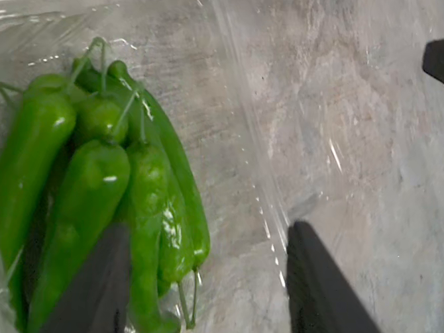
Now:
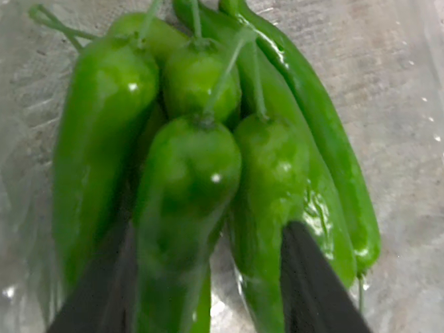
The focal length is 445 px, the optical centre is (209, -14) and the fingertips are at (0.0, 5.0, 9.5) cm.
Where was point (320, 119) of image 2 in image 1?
[175, 155]
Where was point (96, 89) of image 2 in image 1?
[35, 122]
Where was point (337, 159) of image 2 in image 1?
[185, 184]
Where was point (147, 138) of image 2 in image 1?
[64, 159]
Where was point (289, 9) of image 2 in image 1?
[154, 78]
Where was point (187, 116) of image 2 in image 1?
[98, 138]
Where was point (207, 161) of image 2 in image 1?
[112, 166]
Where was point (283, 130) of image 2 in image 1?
[155, 150]
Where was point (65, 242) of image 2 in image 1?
out of view
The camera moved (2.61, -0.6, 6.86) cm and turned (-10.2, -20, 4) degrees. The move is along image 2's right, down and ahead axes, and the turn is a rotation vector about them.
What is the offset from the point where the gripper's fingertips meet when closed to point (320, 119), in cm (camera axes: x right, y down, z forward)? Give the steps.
In image 1: (175, 155)
Lens distortion: small, but non-square pixels can throw off triangulation
Depth by eye: about 15.0 cm
Right of the camera: about 3.7 cm
Down from the camera: about 4.2 cm
From the fingertips = (right, down, depth) - fingertips = (3.7, 4.2, 15.0) - (0.0, 5.0, 9.5) = (3.7, -0.8, 5.5) cm
Would the fingertips close on that exact spot? no
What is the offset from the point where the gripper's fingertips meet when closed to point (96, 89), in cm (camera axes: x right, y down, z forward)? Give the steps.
In image 1: (35, 122)
Lens distortion: small
Without the rotation = (35, 122) rotated by (10.2, 20, -4) degrees = (208, 38)
Parallax in x = 208 - 96 = 112 px
Pixels from centre = 208 - 209 = -1 px
Depth = (focal length * move right - pixels from centre * move ahead) / parallax = (445 * 2.61 - (-1) * 6.86) / 112 = (1161.45 - (-6.86)) / 112 = 1168.31 / 112 = 10.4 cm
Right of the camera = (x - centre x) * depth / focal length = (96 - 209) * 10.4 / 445 = -2.6 cm
Down from the camera = (y - centre y) * depth / focal length = (89 - (-14)) * 10.4 / 445 = 2.4 cm
From the fingertips = (right, down, depth) - fingertips = (-2.6, 2.4, 10.4) - (0.0, 5.0, 9.5) = (-2.6, -2.6, 0.9) cm
Would the fingertips close on that exact spot? no
